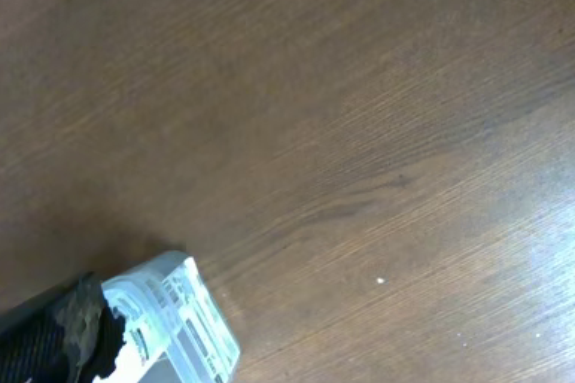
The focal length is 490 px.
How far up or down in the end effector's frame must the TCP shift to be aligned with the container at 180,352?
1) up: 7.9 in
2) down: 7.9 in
2
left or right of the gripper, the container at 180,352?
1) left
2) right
1
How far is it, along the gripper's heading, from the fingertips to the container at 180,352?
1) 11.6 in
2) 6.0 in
2
